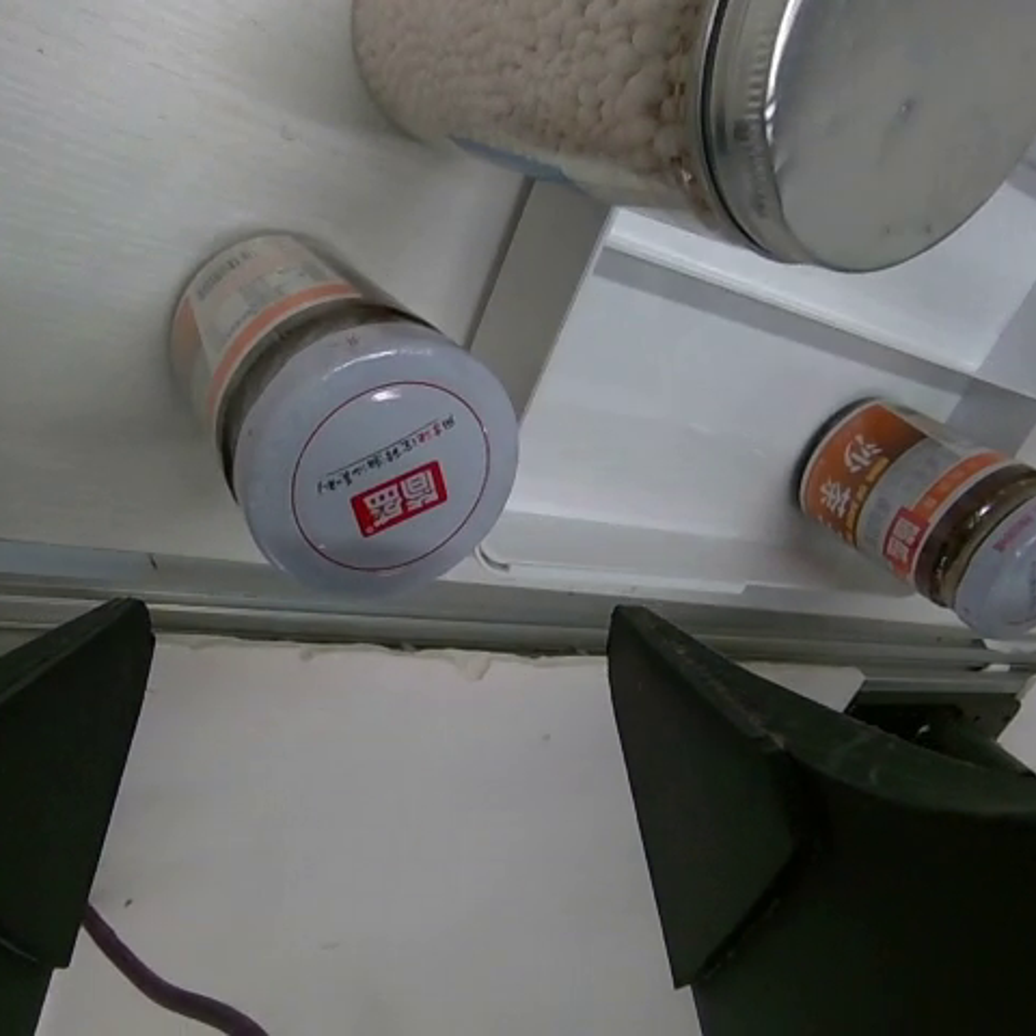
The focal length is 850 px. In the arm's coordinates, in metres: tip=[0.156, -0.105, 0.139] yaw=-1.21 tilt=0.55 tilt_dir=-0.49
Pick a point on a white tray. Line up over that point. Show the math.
White tray: at (672, 365)
Going straight down, the gripper lands at: (313, 533)
Gap right in the image ≈ 0.166 m
Gap up in the image ≈ -0.018 m (as if seen from straight overhead; perspective puts the point's pixel above the landing spot)
Image right, in the arm's axes = (cos(yaw), sin(yaw)) = (cos(-1.21), sin(-1.21)) = (0.353, -0.936)
Image up, in the arm's axes = (-sin(yaw), cos(yaw)) = (0.936, 0.353)
Move = gap right · image right + gap up · image up = 0.166 · (0.353, -0.936) + (-0.018) · (0.936, 0.353) = (0.042, -0.162) m
Target = tip + move = (0.156, -0.105) + (0.042, -0.162) = (0.198, -0.267) m
Length of the move = √(0.042² + (-0.162)²) = 0.167 m
Lined up to begin with (within 0.02 m)? 0.167 ≥ 0.02, so no
